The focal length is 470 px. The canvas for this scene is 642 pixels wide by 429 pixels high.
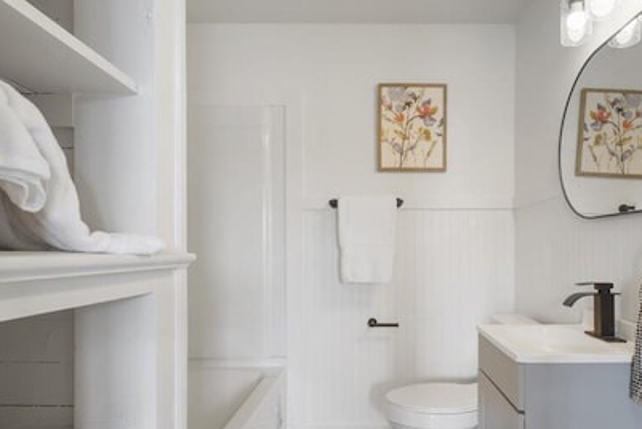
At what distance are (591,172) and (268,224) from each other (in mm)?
1606

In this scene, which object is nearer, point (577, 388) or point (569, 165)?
point (577, 388)

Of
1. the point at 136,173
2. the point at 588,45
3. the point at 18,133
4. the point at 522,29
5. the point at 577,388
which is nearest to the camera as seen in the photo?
the point at 18,133

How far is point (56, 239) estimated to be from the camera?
28.3 inches

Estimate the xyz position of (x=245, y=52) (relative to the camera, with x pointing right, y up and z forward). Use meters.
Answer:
(-0.39, 0.86, 2.69)

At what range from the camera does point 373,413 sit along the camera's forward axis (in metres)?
2.42

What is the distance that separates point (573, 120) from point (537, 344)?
0.92 meters

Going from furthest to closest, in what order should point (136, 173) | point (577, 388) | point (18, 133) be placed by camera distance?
point (577, 388) > point (136, 173) > point (18, 133)

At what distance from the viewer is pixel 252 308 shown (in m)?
2.56

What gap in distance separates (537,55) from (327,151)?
3.74 feet

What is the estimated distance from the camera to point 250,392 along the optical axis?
2.26m

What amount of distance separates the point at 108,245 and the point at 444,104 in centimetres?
216

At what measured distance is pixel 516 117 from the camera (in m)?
2.50

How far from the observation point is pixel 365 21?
2.59 meters

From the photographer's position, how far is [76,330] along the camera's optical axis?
92 centimetres

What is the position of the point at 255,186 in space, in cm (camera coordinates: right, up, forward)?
(-35, 14, 263)

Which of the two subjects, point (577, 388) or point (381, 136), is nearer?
point (577, 388)

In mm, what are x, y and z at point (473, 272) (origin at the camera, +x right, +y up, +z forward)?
(836, -322, 2471)

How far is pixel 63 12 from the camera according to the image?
1.00 meters

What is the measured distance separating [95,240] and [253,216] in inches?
74.1

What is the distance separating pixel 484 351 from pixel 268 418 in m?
1.07

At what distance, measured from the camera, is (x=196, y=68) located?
2706 mm

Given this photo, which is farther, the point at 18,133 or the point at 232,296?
the point at 232,296
